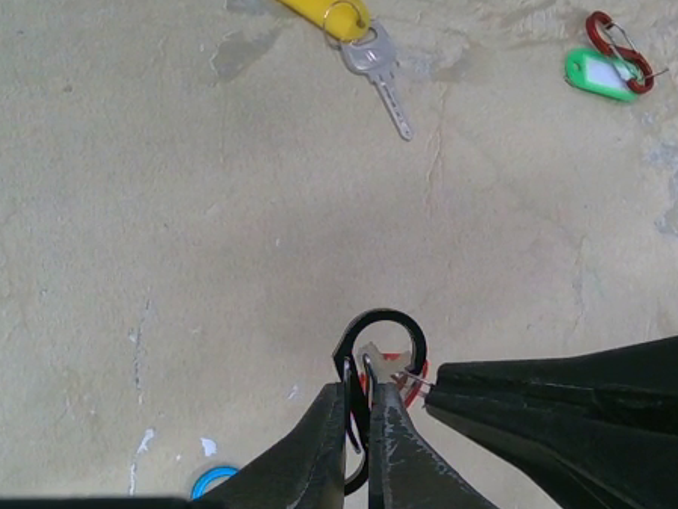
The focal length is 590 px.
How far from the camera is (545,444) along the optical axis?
10.6 cm

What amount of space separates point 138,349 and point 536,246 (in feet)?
0.601

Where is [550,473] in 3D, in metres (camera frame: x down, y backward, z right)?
(0.049, -0.123, 0.047)

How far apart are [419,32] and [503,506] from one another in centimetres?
22.0

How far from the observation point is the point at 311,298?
0.782 feet

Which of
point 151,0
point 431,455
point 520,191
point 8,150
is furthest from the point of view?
point 520,191

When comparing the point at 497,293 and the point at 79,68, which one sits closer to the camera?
the point at 79,68

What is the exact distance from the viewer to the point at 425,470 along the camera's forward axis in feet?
0.279

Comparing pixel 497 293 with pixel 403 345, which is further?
pixel 497 293

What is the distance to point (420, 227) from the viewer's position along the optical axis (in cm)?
25.9

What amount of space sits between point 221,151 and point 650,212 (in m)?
0.227

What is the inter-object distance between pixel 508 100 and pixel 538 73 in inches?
1.00

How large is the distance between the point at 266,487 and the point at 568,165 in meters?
0.258

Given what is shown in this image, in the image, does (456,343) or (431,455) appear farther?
(456,343)

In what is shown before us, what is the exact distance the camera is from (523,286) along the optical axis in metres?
0.273

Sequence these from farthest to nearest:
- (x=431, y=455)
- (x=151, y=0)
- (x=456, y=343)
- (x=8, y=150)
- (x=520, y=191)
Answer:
(x=520, y=191) > (x=456, y=343) > (x=151, y=0) > (x=8, y=150) > (x=431, y=455)

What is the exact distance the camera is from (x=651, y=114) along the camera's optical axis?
0.316 meters

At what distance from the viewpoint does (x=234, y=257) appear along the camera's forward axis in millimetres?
231

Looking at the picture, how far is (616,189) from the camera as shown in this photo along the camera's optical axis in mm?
301

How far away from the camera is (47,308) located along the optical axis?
0.208m

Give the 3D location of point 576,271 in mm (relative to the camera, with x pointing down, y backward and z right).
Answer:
(8, -285, 119)

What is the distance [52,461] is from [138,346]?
0.046 m

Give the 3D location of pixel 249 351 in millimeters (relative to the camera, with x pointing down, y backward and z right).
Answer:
(37, -228, -34)
